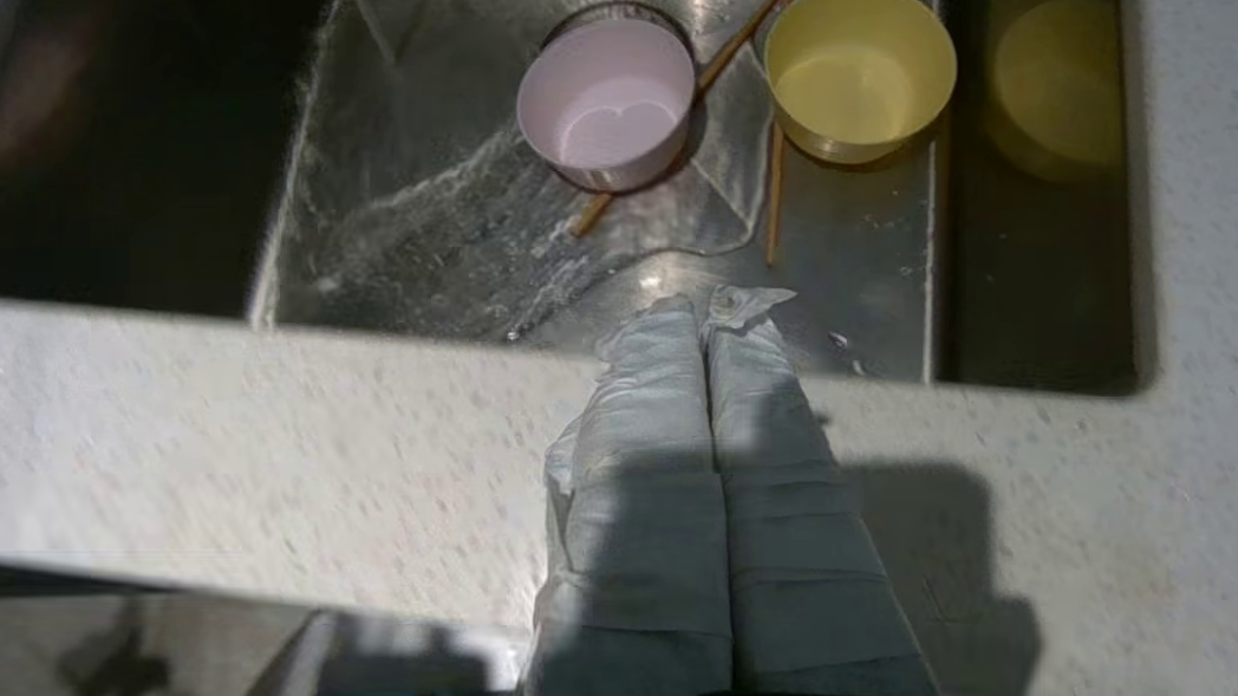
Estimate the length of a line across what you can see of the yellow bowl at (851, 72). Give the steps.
Physical size ≈ 11.7 cm
Endpoints: (772, 90), (954, 49)
Apparent size = sqrt((954 - 772)^2 + (90 - 49)^2) = 187 px
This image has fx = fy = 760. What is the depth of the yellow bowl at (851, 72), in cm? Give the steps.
Depth = focal length * physical size / apparent size = 760 * 11.7 / 187 = 47.6 cm
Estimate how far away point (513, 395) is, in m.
0.272
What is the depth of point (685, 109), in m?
0.484
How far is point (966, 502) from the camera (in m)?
0.246
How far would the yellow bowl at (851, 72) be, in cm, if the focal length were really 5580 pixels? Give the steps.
Depth = focal length * physical size / apparent size = 5580 * 11.7 / 187 = 349.1 cm
